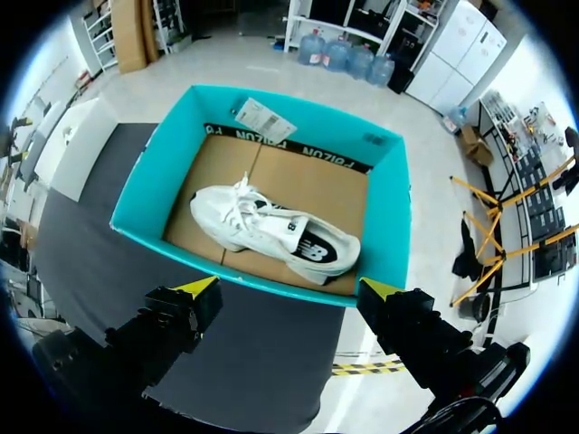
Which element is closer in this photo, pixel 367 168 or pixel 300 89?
pixel 367 168

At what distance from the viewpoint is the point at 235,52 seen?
1.801 meters

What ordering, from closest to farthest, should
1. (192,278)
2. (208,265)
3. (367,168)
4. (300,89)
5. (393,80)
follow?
1. (208,265)
2. (192,278)
3. (367,168)
4. (300,89)
5. (393,80)

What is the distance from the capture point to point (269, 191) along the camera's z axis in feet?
1.247

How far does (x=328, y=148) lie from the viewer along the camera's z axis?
371mm

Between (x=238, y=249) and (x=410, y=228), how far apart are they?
0.894ft

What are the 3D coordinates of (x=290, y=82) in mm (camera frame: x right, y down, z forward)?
(-2, -1328, 1625)

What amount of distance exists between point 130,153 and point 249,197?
1.389ft

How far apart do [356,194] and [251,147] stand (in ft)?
0.832

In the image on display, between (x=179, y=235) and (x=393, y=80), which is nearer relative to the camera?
(x=179, y=235)

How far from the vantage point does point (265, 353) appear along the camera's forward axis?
284 millimetres

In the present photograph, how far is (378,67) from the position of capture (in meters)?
1.546

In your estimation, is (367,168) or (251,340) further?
(367,168)

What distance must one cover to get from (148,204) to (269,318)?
29.0 cm

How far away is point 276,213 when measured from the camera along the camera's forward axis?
267 millimetres

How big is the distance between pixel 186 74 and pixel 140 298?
7.954 ft

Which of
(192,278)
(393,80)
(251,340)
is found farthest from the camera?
(393,80)

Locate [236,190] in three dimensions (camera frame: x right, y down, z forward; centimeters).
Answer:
(-8.4, -3.5, 28.5)

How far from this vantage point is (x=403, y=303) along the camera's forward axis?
6.6 cm

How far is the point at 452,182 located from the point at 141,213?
234.7 centimetres

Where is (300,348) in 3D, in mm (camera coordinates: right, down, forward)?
(18, 253, 294)

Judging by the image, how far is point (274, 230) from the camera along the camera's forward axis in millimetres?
253

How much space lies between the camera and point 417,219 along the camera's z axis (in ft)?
4.207
